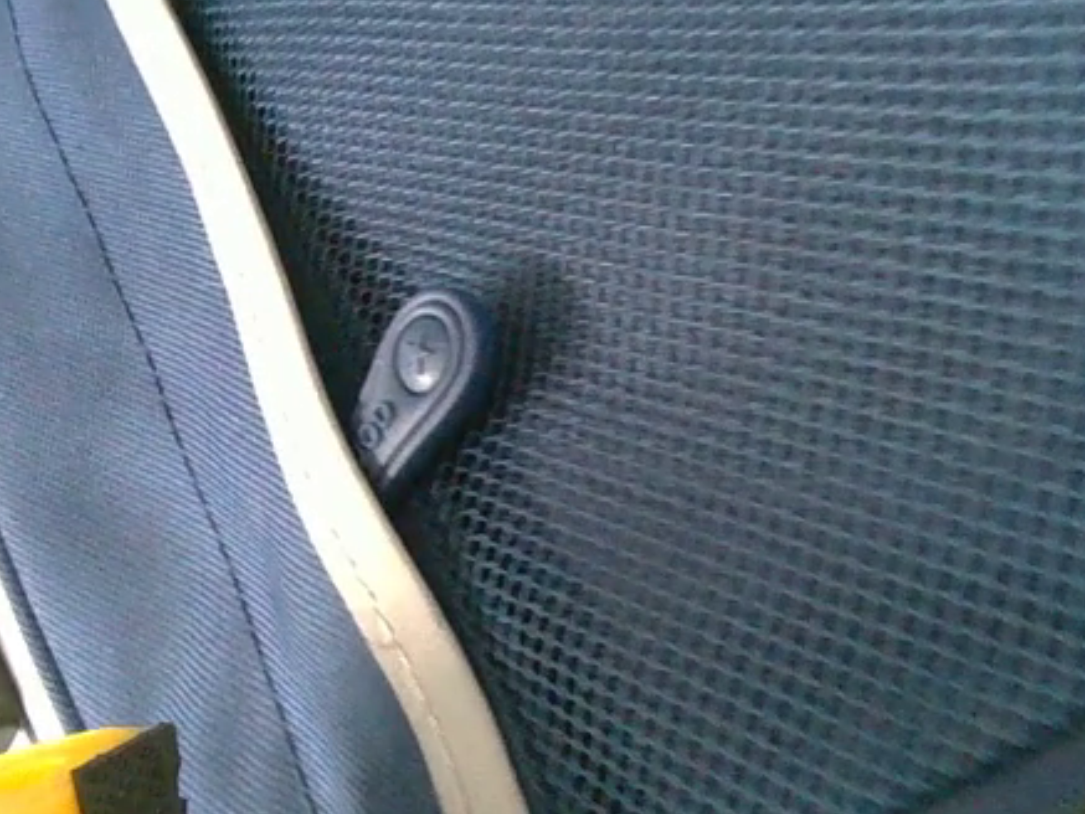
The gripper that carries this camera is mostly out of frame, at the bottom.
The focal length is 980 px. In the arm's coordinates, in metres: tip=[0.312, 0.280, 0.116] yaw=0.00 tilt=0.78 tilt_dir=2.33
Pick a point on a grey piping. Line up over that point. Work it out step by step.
Grey piping: at (373, 581)
Going straight down, the gripper lands at: (605, 780)
Error right in the picture ≈ -0.022 m
Error up in the picture ≈ 0.019 m
Picture right, in the arm's axes = (cos(yaw), sin(yaw)) = (cos(0.00), sin(0.00)) = (1.000, 0.000)
Picture up, in the arm's axes = (-sin(yaw), cos(yaw)) = (0.000, 1.000)
Move = error right · picture right + error up · picture up = -0.022 · (1.000, 0.000) + 0.019 · (0.000, 1.000) = (-0.022, 0.019) m
Goal = tip + move = (0.312, 0.280) + (-0.022, 0.019) = (0.290, 0.299) m
Length of the move = √((-0.022)² + 0.019²) = 0.029 m
Lined up before the move (within 0.02 m)? 0.029 ≥ 0.02, so no
